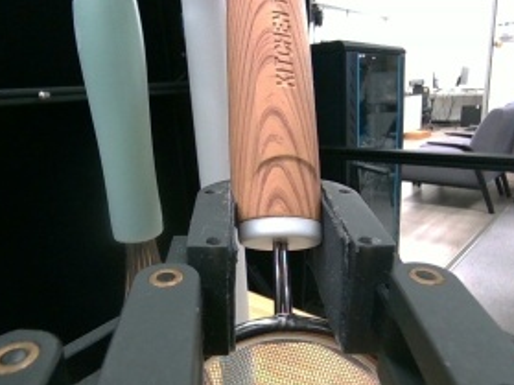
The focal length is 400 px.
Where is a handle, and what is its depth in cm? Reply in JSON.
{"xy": [275, 170], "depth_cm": 9.7}
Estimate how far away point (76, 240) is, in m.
1.200
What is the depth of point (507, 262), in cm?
212.6
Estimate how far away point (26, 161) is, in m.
1.060
